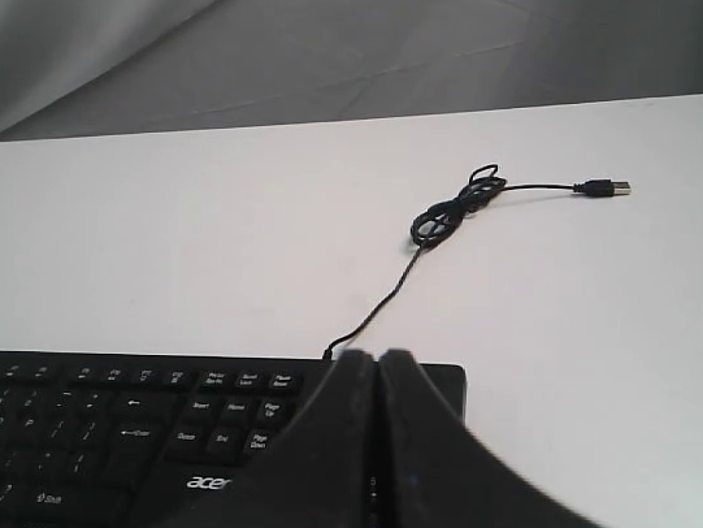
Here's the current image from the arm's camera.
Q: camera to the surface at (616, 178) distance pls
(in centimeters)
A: 50.4 cm
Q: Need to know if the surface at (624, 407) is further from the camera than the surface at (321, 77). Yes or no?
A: no
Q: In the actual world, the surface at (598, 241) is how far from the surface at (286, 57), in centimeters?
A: 82.8 cm
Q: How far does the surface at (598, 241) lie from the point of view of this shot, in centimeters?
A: 44.4 cm
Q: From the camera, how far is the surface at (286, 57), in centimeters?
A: 113.7 cm
